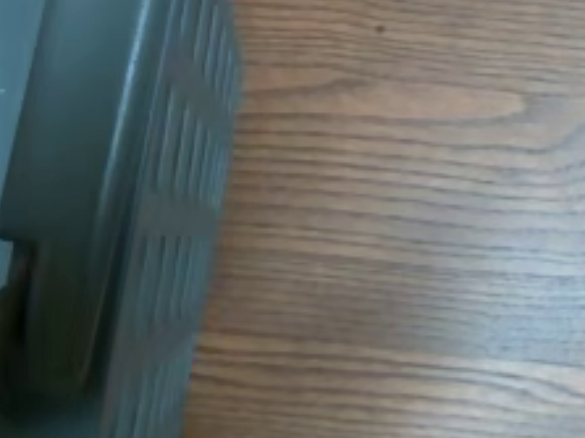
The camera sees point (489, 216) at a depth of 15.2 inches.
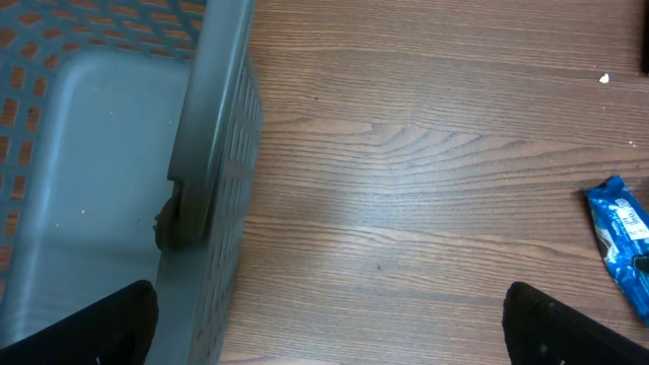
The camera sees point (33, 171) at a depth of 14.4 inches.
